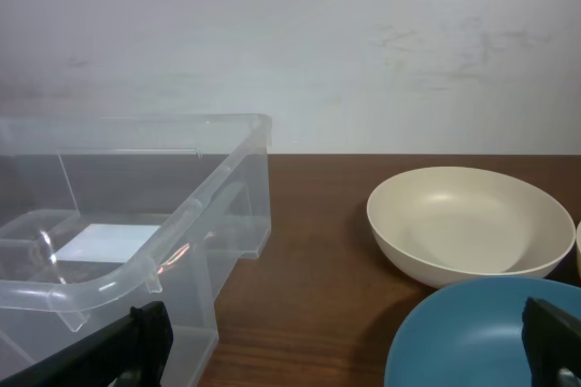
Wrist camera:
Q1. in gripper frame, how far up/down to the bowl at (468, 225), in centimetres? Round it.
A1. down 13

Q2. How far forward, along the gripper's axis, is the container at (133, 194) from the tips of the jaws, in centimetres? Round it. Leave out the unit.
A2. 33

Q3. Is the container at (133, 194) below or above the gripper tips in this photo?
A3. above

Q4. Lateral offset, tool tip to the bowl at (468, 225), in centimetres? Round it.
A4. right 15

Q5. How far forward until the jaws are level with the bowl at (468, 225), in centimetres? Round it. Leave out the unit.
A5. 29

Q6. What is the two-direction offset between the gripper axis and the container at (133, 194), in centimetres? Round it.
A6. left 26 and down 12

